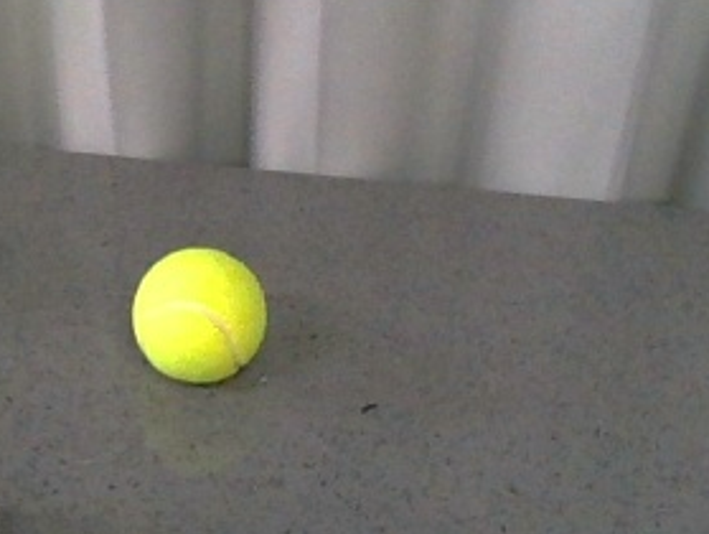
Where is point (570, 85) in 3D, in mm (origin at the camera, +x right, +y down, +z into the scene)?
(138, -118, 669)

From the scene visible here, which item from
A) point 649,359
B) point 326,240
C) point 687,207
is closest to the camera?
point 649,359

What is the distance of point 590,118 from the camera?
679 mm

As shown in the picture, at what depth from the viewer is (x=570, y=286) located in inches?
24.54

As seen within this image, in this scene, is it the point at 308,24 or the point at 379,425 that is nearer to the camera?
the point at 379,425

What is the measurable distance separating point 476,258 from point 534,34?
0.149m

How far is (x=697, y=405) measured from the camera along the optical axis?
0.548 meters

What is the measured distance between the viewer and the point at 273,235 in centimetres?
63.9

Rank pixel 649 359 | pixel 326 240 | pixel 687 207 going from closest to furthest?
1. pixel 649 359
2. pixel 326 240
3. pixel 687 207

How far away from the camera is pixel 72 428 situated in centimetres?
48.6

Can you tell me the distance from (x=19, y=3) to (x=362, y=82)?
0.243m

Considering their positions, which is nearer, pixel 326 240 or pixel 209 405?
pixel 209 405

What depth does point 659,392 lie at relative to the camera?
553 mm

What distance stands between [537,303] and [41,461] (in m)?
0.294

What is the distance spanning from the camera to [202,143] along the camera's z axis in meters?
0.724

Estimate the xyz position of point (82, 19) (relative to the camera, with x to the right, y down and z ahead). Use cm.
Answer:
(-17.9, -16.4, 64.4)

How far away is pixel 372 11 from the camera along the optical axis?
639mm

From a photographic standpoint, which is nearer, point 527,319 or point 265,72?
point 527,319

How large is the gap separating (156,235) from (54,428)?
0.174m

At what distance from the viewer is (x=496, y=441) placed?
509mm

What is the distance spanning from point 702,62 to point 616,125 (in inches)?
2.93

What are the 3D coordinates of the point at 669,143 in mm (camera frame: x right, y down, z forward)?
(215, -86, 723)

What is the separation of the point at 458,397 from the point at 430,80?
0.251 meters
